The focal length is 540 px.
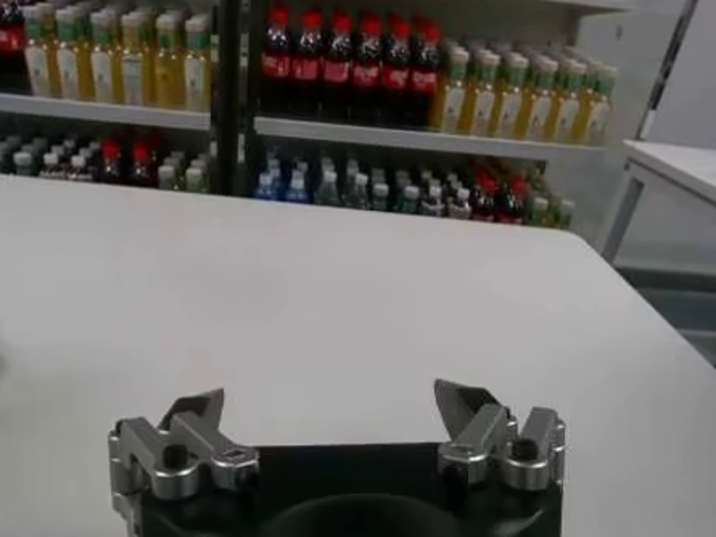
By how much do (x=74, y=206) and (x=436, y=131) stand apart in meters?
0.98

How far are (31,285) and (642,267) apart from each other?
2457 millimetres

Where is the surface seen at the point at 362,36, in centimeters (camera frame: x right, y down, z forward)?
(0.9, -54.1, 126.0)

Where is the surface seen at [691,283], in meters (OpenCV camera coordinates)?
(1.448, 0.069, 2.420)

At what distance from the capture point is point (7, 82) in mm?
1206

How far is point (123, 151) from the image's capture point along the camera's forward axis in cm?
135.6

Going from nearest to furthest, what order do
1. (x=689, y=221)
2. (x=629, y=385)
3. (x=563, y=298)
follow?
(x=629, y=385) → (x=563, y=298) → (x=689, y=221)

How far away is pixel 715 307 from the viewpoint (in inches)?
93.78

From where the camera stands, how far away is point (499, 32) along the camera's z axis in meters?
1.58

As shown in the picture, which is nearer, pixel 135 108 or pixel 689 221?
pixel 135 108

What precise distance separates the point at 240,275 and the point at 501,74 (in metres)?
1.07

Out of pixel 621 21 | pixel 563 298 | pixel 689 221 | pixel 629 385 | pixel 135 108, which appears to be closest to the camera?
pixel 629 385

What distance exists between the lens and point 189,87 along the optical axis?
49.00 inches

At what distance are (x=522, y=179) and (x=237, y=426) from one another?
1.32 metres

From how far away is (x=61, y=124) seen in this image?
145.5cm

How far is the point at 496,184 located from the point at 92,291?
121.7 centimetres

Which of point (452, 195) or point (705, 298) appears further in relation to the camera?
point (705, 298)

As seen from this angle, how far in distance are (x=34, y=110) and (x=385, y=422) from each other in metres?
1.24

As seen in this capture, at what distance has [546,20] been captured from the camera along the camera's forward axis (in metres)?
1.58

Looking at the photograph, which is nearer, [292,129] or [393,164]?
[292,129]

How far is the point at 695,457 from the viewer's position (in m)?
0.36

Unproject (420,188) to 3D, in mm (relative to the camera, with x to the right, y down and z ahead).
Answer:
(165, -212, 1452)

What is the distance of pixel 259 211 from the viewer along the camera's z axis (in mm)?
609
